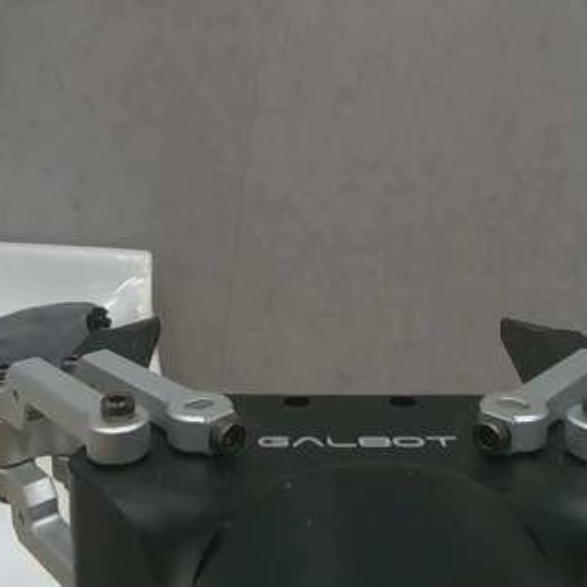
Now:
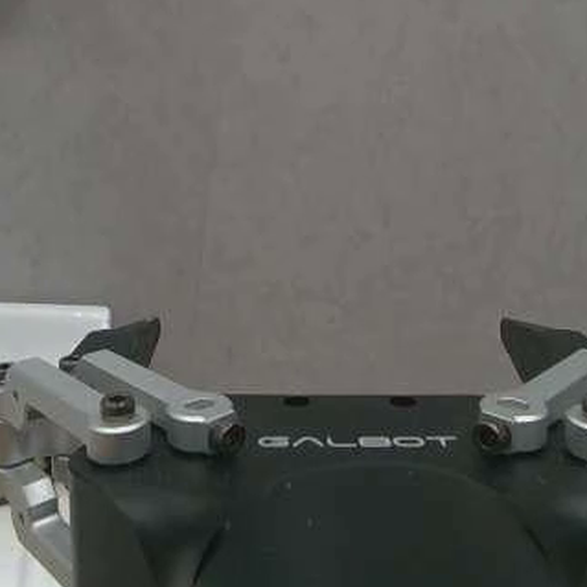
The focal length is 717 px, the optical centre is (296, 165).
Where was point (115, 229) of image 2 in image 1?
[156, 173]
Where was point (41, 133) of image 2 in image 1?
[84, 75]
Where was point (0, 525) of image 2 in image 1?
hidden
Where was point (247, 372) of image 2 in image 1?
[283, 325]
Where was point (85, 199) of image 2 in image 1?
[127, 143]
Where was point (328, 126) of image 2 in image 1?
[372, 72]
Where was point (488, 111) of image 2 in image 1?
[535, 60]
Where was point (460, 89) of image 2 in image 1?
[507, 37]
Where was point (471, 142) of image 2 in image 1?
[518, 92]
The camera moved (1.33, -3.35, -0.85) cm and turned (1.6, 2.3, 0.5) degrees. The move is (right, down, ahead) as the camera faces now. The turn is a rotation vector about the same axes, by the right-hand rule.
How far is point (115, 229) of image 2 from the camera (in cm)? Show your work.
Same point in image 1: (156, 173)
Lens distortion: small
With the camera's turn undone = (156, 173) rotated by (-1.6, -2.3, -0.5) degrees = (126, 195)
Disparity in y = 195 - 229 = -34 px
Pixels from centre = 195 - 165 = 30 px
Depth = (focal length * move down - pixels from centre * move ahead) / disparity = (717 * (-3.35) - 30 * (-0.85)) / (-34) = (-2401.95 - (-25.5)) / (-34) = -2376.45 / (-34) = 69.9 cm
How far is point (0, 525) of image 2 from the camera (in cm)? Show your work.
Same point in image 1: hidden, so can't triangulate
Depth by eye ~ 45.2 cm
